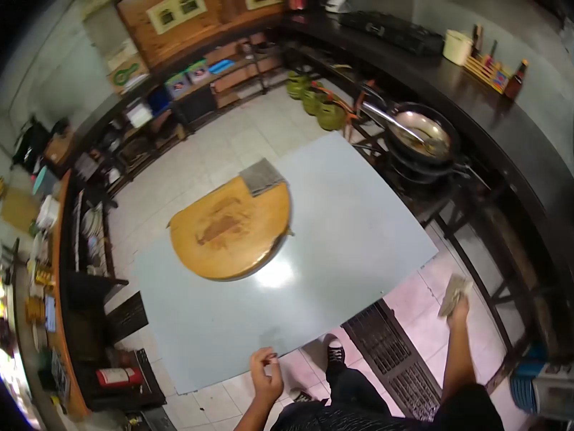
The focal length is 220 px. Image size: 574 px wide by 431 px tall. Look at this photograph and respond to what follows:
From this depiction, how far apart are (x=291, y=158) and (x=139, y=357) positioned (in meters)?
1.748

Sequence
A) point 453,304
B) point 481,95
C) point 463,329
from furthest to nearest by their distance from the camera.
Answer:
1. point 481,95
2. point 453,304
3. point 463,329

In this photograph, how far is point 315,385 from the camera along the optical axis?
3.200 feet

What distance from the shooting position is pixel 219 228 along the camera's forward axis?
2.208 feet

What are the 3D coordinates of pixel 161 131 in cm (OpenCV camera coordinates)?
(-123.4, -82.5, 178.3)

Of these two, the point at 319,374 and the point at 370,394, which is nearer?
the point at 370,394

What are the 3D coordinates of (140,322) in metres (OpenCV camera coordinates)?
(-1.118, 0.774, 1.237)

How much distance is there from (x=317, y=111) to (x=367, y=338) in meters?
1.666

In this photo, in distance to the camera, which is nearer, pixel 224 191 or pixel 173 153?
pixel 224 191

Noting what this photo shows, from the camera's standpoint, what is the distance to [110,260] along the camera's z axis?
1.520m

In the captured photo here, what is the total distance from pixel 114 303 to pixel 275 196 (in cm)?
173.2

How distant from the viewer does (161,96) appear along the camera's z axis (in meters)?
1.591

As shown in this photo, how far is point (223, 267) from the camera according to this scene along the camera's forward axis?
632mm

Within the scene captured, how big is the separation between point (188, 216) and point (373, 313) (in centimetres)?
111.7

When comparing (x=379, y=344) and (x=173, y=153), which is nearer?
(x=379, y=344)

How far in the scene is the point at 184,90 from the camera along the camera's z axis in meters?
1.617

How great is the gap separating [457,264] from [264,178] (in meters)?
1.245

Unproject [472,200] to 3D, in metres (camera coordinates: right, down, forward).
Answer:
(1.031, -0.096, 0.911)

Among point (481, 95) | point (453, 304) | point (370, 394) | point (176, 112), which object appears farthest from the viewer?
point (176, 112)

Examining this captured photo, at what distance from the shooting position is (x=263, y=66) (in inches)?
68.88

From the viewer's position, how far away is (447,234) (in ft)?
3.804

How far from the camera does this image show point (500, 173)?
66.0 cm

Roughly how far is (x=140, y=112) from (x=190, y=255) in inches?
66.42
